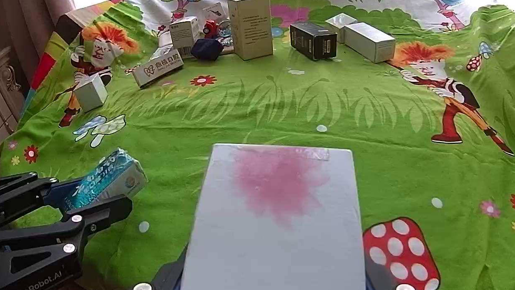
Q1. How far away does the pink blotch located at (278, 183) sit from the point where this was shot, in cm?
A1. 10.4 centimeters

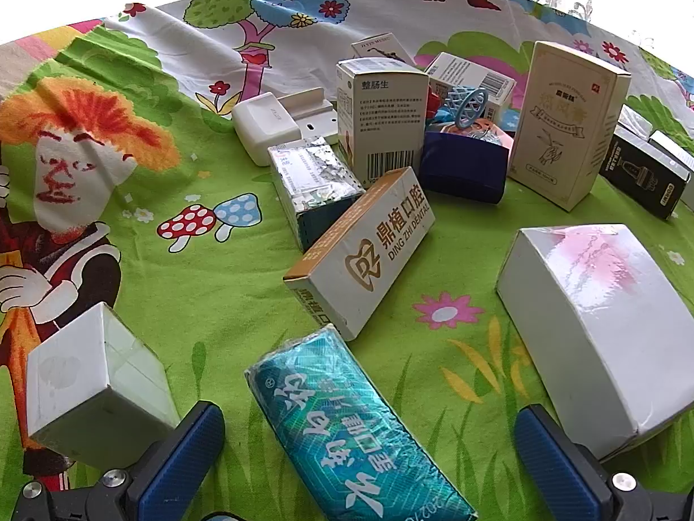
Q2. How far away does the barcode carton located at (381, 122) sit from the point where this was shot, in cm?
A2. 16.0 centimeters

